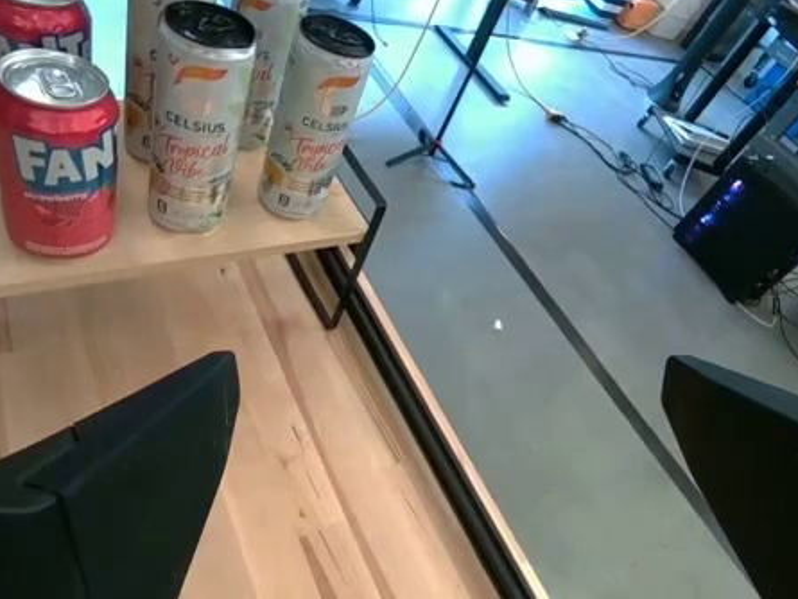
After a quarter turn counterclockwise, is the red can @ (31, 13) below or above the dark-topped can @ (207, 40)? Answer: below
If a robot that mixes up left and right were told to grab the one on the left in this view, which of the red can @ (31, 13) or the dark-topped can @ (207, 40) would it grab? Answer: the dark-topped can
